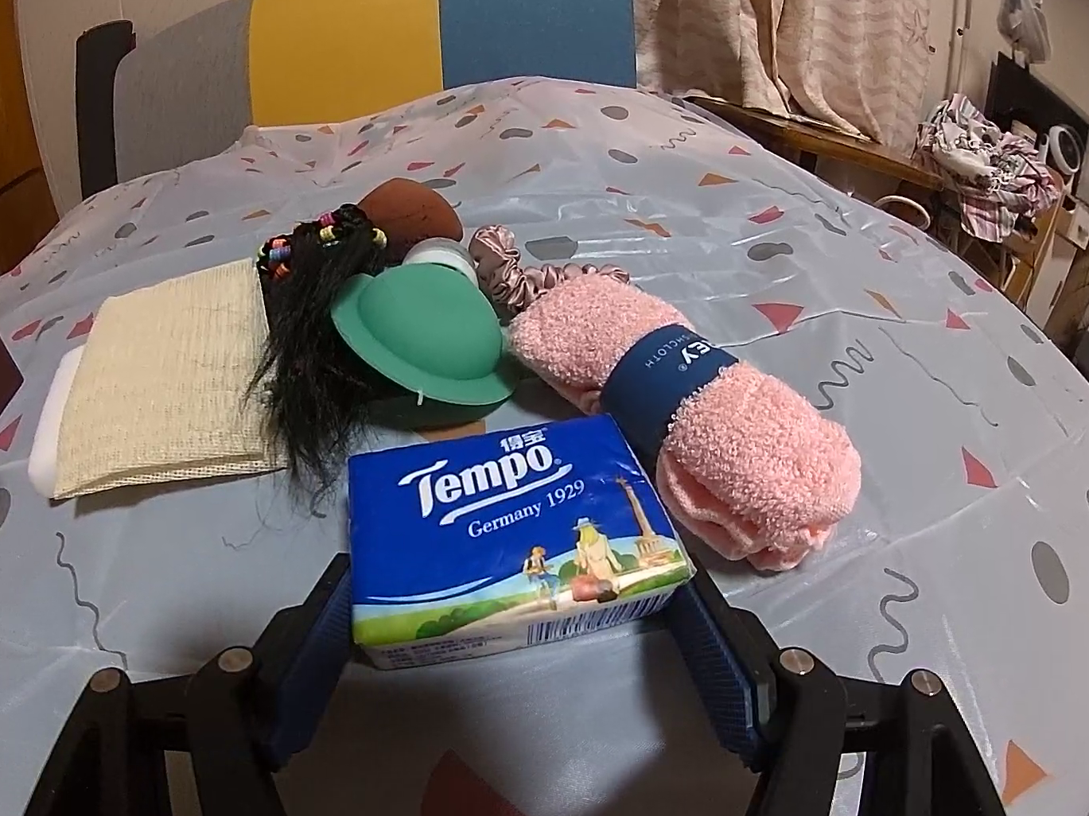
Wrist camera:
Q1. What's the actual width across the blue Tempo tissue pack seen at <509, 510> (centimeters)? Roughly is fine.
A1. Roughly 7cm.

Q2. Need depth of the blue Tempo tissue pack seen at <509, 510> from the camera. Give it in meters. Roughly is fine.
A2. Depth: 0.11m.

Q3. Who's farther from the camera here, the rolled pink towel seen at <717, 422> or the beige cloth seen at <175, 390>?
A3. The beige cloth lies farther out.

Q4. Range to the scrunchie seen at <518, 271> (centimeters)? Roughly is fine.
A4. Approximately 20cm.

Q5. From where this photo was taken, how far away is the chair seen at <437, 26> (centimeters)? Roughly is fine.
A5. 66cm.

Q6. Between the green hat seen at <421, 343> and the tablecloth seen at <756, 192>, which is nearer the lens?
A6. Pretty sure it's the green hat.

